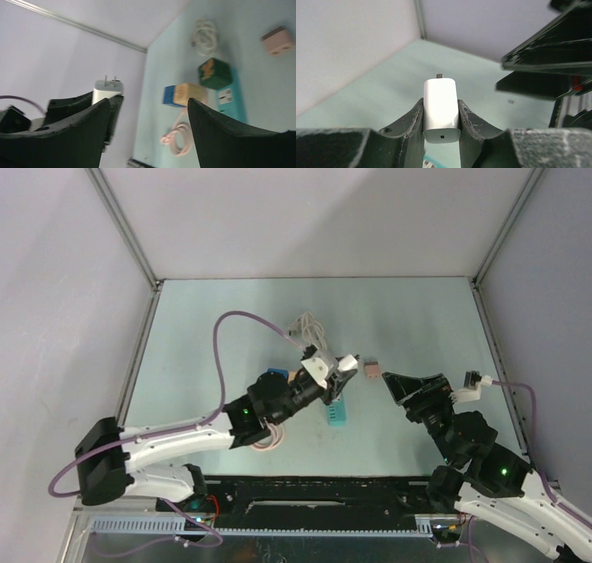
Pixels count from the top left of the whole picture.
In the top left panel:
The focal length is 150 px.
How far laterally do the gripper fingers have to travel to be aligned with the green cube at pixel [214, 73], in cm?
Maybe 14.3 cm to the right.
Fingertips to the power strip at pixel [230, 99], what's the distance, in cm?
It measures 27.0 cm.
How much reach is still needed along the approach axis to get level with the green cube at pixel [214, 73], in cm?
Roughly 14.4 cm.
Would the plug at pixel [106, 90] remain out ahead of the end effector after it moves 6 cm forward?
no
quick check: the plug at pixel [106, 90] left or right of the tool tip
The answer is left.
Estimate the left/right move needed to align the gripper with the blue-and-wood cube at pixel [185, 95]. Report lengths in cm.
About 9.7 cm to the right.
